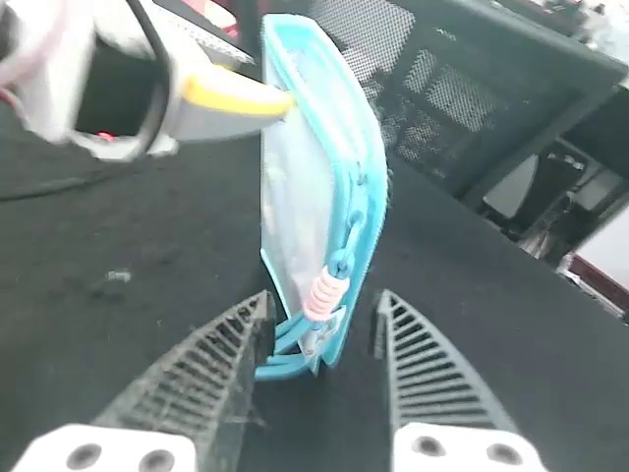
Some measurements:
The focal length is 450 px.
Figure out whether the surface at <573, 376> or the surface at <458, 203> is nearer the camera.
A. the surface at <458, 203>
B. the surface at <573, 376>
B
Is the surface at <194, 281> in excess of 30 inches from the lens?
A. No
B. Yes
A
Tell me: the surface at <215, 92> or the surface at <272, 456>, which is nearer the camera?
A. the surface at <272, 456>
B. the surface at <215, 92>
B
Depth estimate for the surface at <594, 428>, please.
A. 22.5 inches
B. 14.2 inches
B
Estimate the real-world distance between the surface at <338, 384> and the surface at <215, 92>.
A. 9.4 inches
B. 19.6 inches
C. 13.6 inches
A
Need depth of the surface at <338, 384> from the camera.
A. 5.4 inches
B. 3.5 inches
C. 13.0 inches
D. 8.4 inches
C
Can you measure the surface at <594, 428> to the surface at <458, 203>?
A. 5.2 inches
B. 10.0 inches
B
